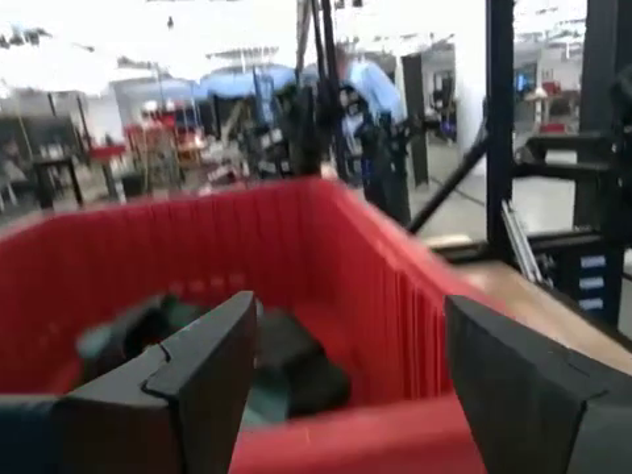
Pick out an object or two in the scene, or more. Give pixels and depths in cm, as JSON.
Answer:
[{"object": "slides", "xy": [158, 328], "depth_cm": 53.9}]

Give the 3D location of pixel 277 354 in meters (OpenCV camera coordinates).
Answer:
(-0.041, 0.125, 0.451)

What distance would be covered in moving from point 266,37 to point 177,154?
1923 millimetres

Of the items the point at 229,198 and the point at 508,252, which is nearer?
the point at 229,198

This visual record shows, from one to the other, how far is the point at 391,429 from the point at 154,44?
6122 millimetres

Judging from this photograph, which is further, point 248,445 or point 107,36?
point 107,36

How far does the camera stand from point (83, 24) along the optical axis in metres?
5.190

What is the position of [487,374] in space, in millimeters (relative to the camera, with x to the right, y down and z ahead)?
(34, 27, 83)

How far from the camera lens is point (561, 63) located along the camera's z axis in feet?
14.264

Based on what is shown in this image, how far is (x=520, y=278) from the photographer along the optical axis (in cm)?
70.5

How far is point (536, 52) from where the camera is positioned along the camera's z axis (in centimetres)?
436.3

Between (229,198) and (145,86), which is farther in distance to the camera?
(145,86)

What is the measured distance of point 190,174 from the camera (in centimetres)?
484.0

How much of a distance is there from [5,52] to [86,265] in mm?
5860

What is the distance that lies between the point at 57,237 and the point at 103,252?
6.4 centimetres

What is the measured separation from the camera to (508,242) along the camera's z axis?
757 mm

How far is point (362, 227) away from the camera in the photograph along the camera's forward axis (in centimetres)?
38.0

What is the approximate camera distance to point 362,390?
17.74 inches
